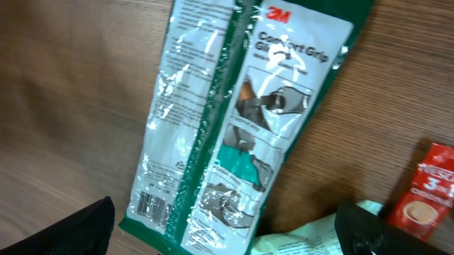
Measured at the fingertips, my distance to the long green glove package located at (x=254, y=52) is 0.12 meters.
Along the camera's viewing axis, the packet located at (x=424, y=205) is 0.16 meters out.
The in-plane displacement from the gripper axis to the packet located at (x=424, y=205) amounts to 0.14 meters right and 0.05 meters down.
